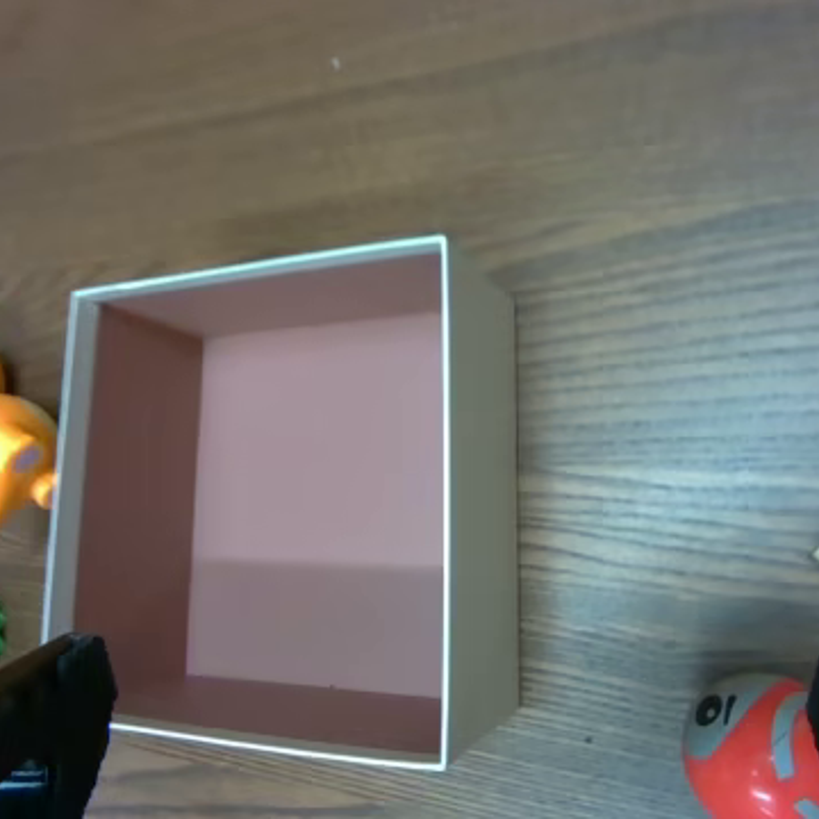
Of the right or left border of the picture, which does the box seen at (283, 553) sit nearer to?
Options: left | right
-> left
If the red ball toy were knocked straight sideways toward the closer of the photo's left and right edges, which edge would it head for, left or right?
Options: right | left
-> right
